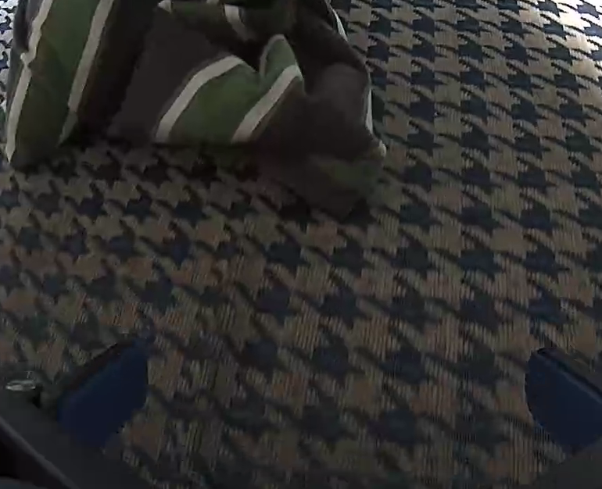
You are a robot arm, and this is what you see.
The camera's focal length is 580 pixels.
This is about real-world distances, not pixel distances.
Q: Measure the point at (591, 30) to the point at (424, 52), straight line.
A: 0.100m
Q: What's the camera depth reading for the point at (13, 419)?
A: 0.077m
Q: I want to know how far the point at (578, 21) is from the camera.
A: 0.286m
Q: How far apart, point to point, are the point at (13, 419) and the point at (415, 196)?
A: 0.182m
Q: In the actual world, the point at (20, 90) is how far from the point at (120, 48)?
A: 0.057m
